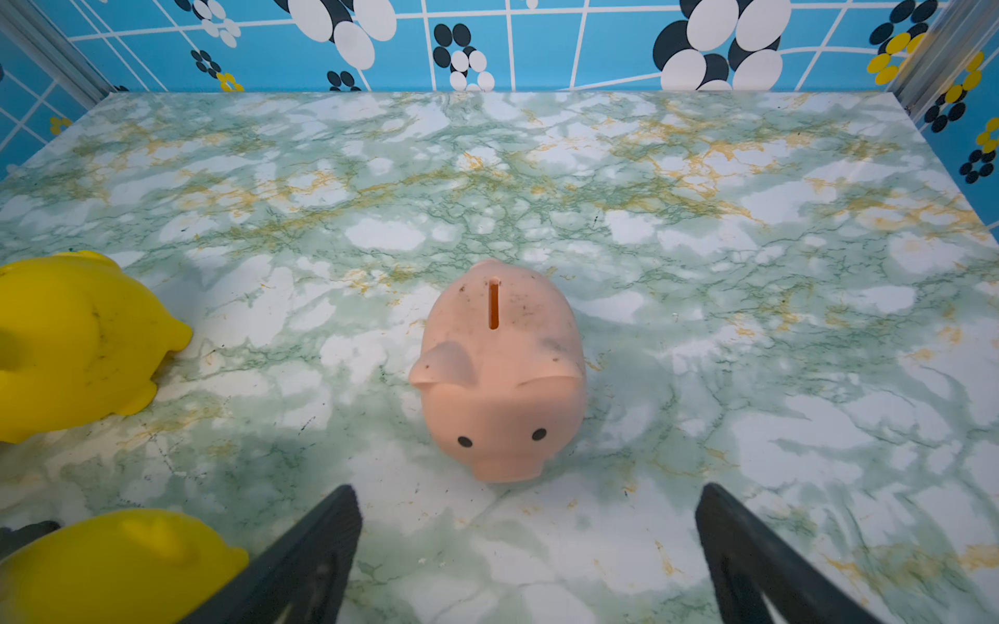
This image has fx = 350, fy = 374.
Tell me how wide the pale pink piggy bank near (497, 375) is. (Unit: centimetres)
9.8 centimetres

